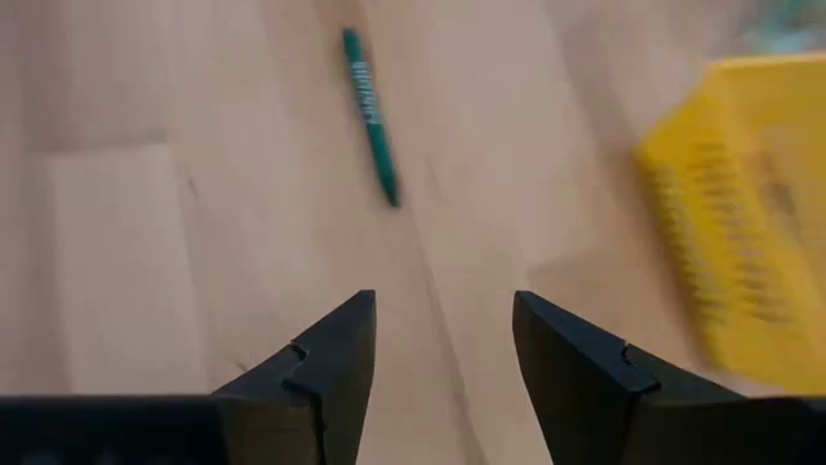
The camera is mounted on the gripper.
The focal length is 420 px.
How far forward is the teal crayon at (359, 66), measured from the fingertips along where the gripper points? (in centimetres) ~11.8cm
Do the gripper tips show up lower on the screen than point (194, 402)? no
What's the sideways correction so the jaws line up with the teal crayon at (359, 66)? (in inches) 1.4in to the left
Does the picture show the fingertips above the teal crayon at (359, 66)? no
